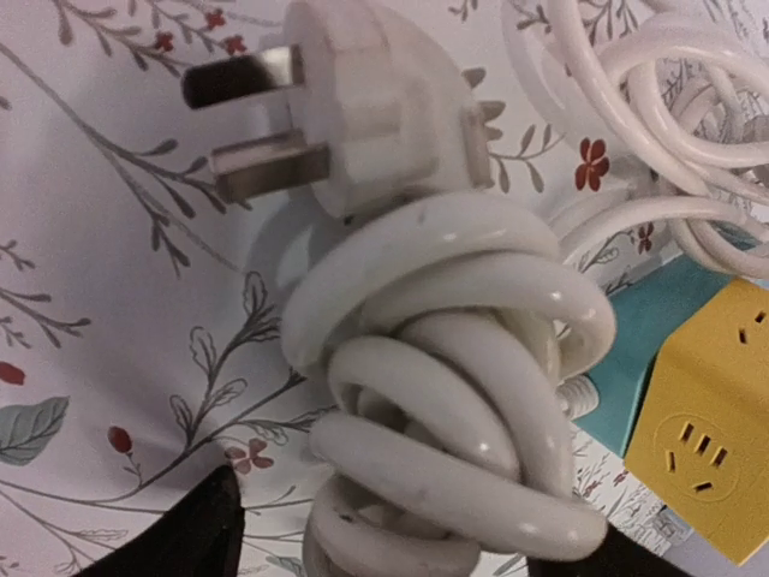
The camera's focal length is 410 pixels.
Q: From the gripper, is the yellow cube adapter located at (698, 450) toward the left or right edge of the image?
Options: right | left
A: right
Q: Going by the image alone, is the plug located at (388, 117) on the right or the left of the yellow cube adapter located at (698, 450)?
Options: right | left
A: left
Q: Camera-relative depth: does the yellow cube adapter located at (698, 450) move closer or farther to get to the plug located at (388, 117)?
Options: closer | farther
A: closer
Q: Should the gripper go up or down in the frame to retreat from the plug located at (388, 117)?
Options: down | up
A: down
